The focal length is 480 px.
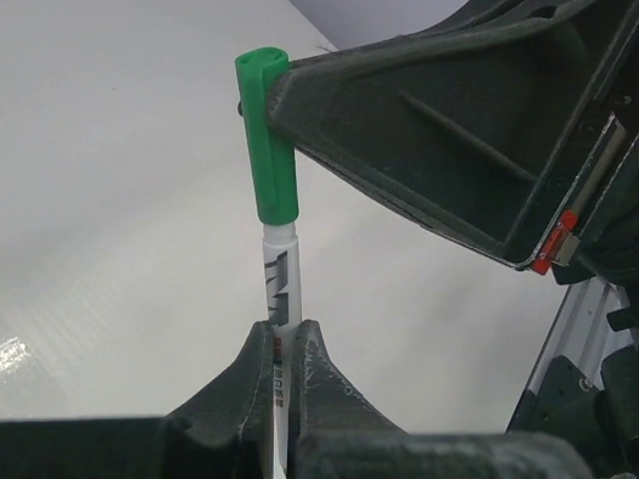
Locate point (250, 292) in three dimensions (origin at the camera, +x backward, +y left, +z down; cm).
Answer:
(-36.7, 5.4, 4.1)

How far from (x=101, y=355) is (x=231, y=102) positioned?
294mm

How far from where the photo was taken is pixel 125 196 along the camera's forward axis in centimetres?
36.4

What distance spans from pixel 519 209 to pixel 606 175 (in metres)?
0.028

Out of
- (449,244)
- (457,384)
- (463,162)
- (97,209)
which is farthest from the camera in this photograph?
(449,244)

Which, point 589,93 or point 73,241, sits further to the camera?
point 73,241

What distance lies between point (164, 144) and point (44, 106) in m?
0.096

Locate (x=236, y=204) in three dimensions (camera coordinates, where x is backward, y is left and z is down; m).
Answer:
(-0.413, 0.072, -0.030)

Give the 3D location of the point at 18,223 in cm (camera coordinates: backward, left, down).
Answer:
(-31.2, 20.1, -1.1)

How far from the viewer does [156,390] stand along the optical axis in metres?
0.292

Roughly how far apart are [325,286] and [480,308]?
0.183 metres

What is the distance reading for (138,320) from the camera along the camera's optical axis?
1.026 ft

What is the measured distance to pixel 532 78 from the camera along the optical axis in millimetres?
137

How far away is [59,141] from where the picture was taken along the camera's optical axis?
363mm

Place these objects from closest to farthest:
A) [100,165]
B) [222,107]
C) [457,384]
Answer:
[100,165] < [457,384] < [222,107]

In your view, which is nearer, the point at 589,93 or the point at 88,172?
the point at 589,93

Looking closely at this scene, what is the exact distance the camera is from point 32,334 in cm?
27.7

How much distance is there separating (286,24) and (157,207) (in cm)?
37.6

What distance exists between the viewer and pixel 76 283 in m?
0.307

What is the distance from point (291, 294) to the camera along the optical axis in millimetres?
134

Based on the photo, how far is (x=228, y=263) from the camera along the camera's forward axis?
374 mm

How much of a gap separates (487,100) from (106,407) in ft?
0.859

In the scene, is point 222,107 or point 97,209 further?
point 222,107
